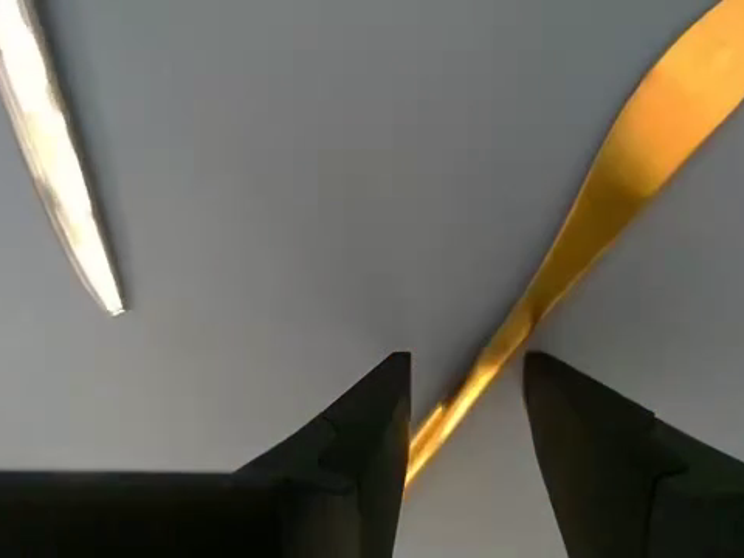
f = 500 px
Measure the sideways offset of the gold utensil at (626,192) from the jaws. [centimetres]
2.7 centimetres right
